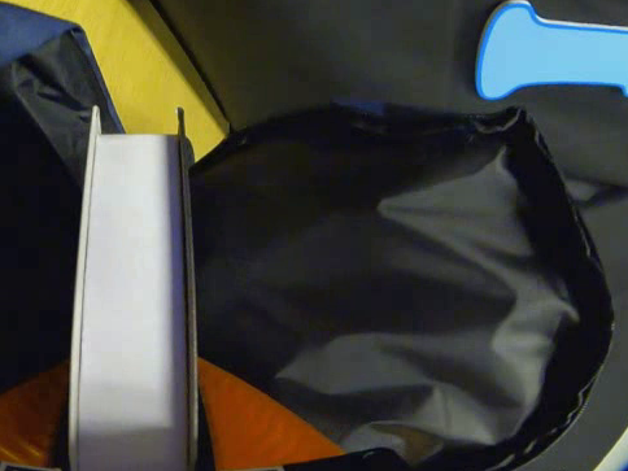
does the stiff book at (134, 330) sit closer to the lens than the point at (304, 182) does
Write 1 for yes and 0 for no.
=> 1
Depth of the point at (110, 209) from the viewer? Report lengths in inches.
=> 4.8 in.
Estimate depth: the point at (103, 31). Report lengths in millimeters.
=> Approximately 291 mm.
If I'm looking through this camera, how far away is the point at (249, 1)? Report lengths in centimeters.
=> The depth is 31.4 cm.
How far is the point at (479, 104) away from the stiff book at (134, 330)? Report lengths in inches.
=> Roughly 19.3 in in a straight line.
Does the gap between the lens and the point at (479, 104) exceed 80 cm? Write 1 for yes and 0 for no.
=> 0
